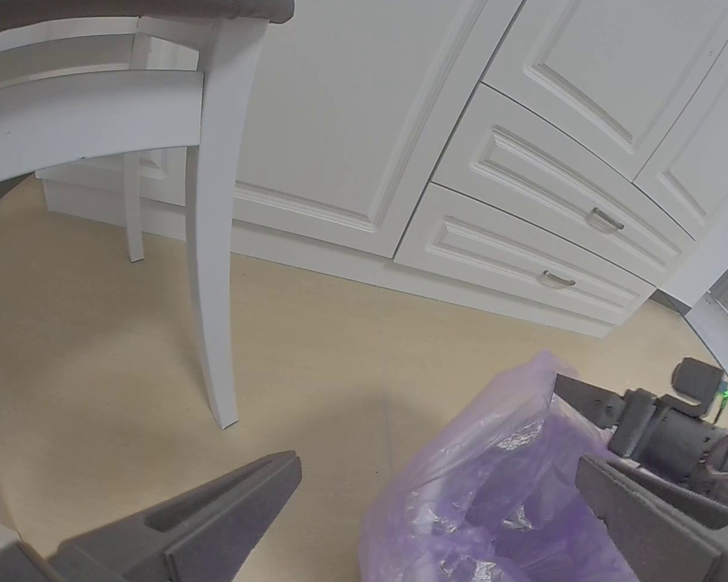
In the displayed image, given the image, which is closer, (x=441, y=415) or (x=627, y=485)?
(x=627, y=485)

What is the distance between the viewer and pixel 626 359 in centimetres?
78.5

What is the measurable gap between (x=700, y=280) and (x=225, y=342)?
8.497ft

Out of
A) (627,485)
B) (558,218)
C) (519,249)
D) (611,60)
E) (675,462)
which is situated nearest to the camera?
(627,485)

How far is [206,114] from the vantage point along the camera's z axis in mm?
147

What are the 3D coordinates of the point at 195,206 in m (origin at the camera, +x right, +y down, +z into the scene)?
(-0.106, -0.052, 0.182)

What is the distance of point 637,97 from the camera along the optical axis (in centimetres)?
35.4

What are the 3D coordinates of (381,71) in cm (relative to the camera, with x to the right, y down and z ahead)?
(1.1, -31.8, 39.6)

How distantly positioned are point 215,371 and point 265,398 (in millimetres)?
148

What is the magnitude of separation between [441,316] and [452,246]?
0.548 ft

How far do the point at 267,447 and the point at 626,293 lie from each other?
0.943 meters

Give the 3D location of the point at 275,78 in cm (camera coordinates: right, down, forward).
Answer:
(-14.2, -30.9, 40.6)

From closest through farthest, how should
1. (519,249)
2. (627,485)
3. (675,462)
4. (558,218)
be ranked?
(627,485) → (675,462) → (558,218) → (519,249)

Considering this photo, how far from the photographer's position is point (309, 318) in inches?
22.13

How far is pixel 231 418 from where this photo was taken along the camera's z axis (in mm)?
372

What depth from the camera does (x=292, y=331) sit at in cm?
53.1

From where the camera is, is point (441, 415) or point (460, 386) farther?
point (460, 386)

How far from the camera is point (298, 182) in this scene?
1.701 ft

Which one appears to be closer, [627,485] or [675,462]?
[627,485]

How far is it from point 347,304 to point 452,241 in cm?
24.4

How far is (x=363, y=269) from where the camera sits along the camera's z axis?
654mm

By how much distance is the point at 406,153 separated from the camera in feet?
1.570

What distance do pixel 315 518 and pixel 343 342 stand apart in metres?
0.290
